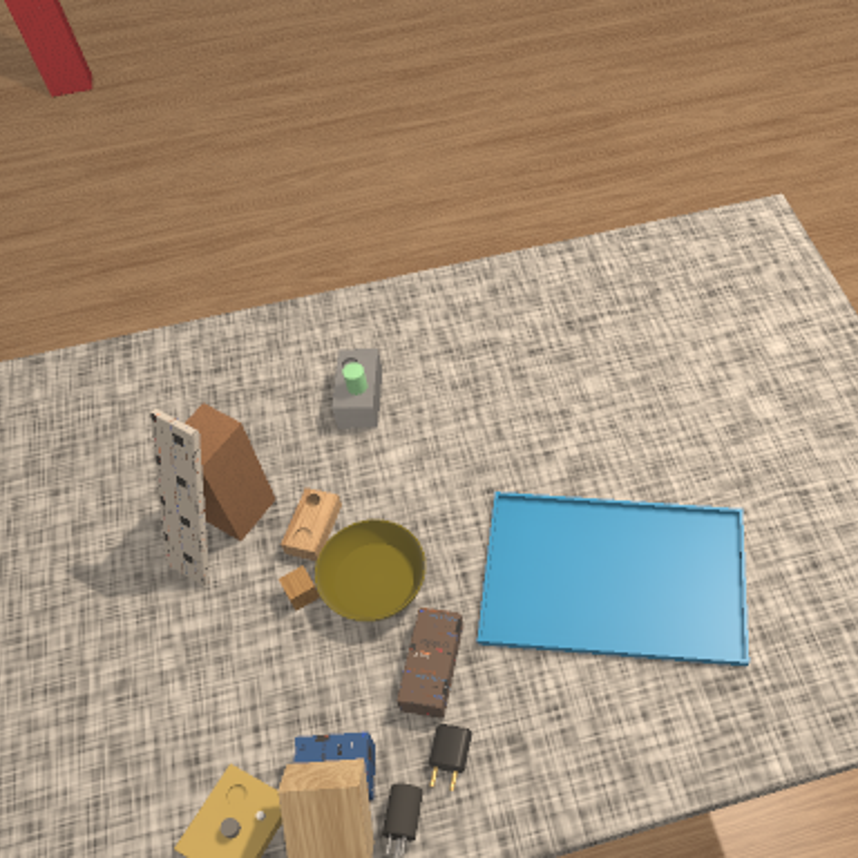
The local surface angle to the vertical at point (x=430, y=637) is 90 deg.
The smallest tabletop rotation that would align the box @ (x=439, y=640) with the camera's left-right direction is 78 deg.
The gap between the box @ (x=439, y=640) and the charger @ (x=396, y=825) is 72 millimeters.
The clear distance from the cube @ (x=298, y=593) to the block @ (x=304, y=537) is 20 millimeters.
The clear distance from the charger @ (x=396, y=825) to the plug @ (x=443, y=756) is 8 millimeters.
